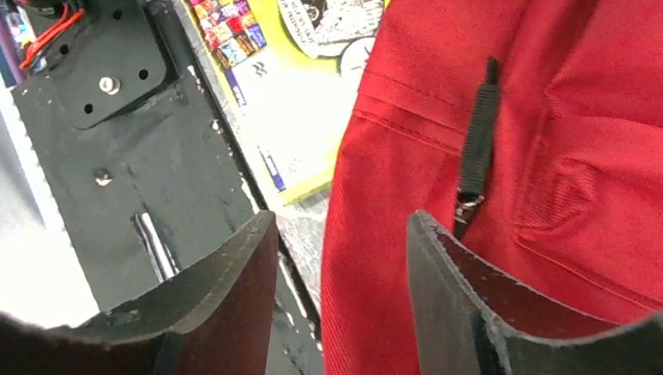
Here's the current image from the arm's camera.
the surface at (245,78) vs the surface at (365,249) farther	the surface at (245,78)
the surface at (478,253) camera distance	21.1 cm
the surface at (41,158) to the surface at (254,308) dist	27.0 cm
